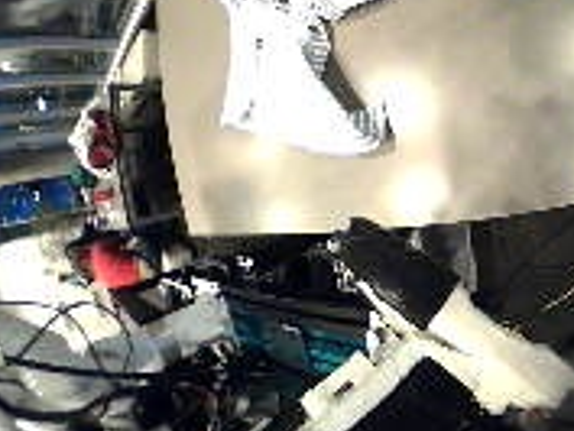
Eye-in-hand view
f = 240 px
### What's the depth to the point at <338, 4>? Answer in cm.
23.4 centimetres

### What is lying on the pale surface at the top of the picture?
It looks like a crumpled white cloth with some dark stripes.

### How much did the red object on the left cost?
The photo can't show its price.

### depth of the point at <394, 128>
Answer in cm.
26.0 centimetres

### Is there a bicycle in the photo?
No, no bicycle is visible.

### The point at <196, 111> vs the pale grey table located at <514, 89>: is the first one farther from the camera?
yes

